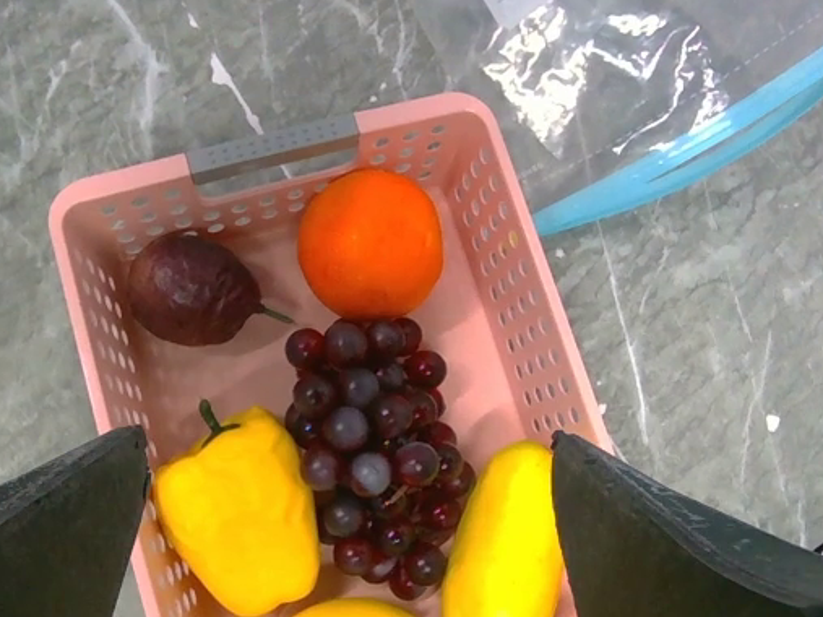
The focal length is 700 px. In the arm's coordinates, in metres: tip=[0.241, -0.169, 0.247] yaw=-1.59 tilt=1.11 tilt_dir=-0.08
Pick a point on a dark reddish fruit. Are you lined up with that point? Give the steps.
Dark reddish fruit: at (307, 340)
Going straight down, the gripper lands at: (315, 481)
Error right in the image ≈ -0.005 m
Error up in the image ≈ 0.067 m
Image right, in the arm's axes = (cos(yaw), sin(yaw)) = (cos(-1.59), sin(-1.59)) = (-0.019, -1.000)
Image up, in the arm's axes = (-sin(yaw), cos(yaw)) = (1.000, -0.019)
Move = error right * image right + error up * image up = -0.005 * (-0.019, -1.000) + 0.067 * (1.000, -0.019) = (0.067, 0.004) m
Goal = tip + move = (0.241, -0.169) + (0.067, 0.004) = (0.308, -0.165) m
Length of the move = sqrt(0.067^2 + 0.004^2) = 0.067 m
Lined up (within 0.02 m)? 0.067 >= 0.02, so no
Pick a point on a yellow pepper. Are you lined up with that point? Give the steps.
Yellow pepper: at (236, 499)
Going straight down, the gripper lands at: (315, 481)
Error right in the image ≈ -0.035 m
Error up in the image ≈ -0.009 m
Image right, in the arm's axes = (cos(yaw), sin(yaw)) = (cos(-1.59), sin(-1.59)) = (-0.019, -1.000)
Image up, in the arm's axes = (-sin(yaw), cos(yaw)) = (1.000, -0.019)
Move = error right * image right + error up * image up = -0.035 * (-0.019, -1.000) + (-0.009) * (1.000, -0.019) = (-0.008, 0.035) m
Goal = tip + move = (0.241, -0.169) + (-0.008, 0.035) = (0.233, -0.134) m
Length of the move = sqrt((-0.008)^2 + 0.035^2) = 0.036 m
Lined up (within 0.02 m)? 0.036 >= 0.02, so no
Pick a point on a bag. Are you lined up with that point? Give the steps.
Bag: at (642, 69)
Going straight down, the gripper lands at: (315, 481)
Error right in the image ≈ 0.170 m
Error up in the image ≈ 0.224 m
Image right, in the arm's axes = (cos(yaw), sin(yaw)) = (cos(-1.59), sin(-1.59)) = (-0.019, -1.000)
Image up, in the arm's axes = (-sin(yaw), cos(yaw)) = (1.000, -0.019)
Move = error right * image right + error up * image up = 0.170 * (-0.019, -1.000) + 0.224 * (1.000, -0.019) = (0.221, -0.174) m
Goal = tip + move = (0.241, -0.169) + (0.221, -0.174) = (0.462, -0.343) m
Length of the move = sqrt(0.221^2 + (-0.174)^2) = 0.281 m
Lined up (within 0.02 m)? 0.281 >= 0.02, so no
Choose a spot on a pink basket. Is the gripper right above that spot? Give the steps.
Pink basket: at (430, 138)
Going straight down, the gripper lands at: (315, 481)
Error right in the image ≈ 0.052 m
Error up in the image ≈ 0.169 m
Image right, in the arm's axes = (cos(yaw), sin(yaw)) = (cos(-1.59), sin(-1.59)) = (-0.019, -1.000)
Image up, in the arm's axes = (-sin(yaw), cos(yaw)) = (1.000, -0.019)
Move = error right * image right + error up * image up = 0.052 * (-0.019, -1.000) + 0.169 * (1.000, -0.019) = (0.168, -0.055) m
Goal = tip + move = (0.241, -0.169) + (0.168, -0.055) = (0.409, -0.224) m
Length of the move = sqrt(0.168^2 + (-0.055)^2) = 0.177 m
Lined up (within 0.02 m)? 0.177 >= 0.02, so no
